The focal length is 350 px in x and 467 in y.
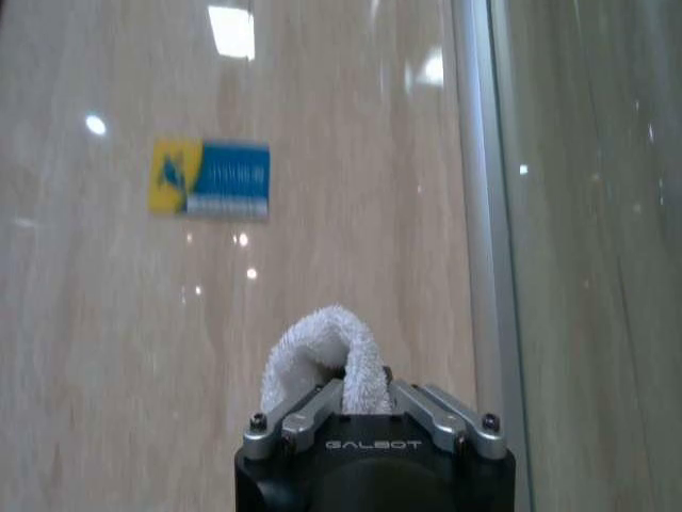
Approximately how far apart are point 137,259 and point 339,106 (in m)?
0.25

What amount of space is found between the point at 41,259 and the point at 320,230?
26.8 centimetres

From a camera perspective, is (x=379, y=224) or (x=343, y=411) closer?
(x=343, y=411)

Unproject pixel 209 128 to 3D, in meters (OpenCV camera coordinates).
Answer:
(-0.147, -0.108, 0.378)

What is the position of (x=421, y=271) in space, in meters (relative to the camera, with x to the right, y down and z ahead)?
(0.087, 0.010, 0.386)

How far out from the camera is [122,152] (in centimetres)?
35.7

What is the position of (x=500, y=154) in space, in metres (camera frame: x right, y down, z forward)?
(0.179, -0.091, 0.395)

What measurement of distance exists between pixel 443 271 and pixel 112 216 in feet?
1.15

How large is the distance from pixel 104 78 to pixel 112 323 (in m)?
0.20

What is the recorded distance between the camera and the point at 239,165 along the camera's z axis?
37.5 centimetres

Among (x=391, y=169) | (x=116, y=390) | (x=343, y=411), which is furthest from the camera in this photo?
(x=391, y=169)

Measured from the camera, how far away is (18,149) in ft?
1.12

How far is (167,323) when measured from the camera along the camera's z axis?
0.33 m

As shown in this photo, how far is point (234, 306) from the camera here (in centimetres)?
34.7

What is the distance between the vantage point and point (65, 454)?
0.986 feet

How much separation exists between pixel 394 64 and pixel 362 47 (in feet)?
0.14

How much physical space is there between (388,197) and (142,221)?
10.27 inches

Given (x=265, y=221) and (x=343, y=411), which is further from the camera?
(x=265, y=221)

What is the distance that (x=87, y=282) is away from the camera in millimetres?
329

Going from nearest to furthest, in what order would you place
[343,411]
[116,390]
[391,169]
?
1. [343,411]
2. [116,390]
3. [391,169]

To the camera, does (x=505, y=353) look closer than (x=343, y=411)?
No

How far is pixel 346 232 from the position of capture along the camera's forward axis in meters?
0.38

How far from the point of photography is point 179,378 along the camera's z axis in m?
0.33
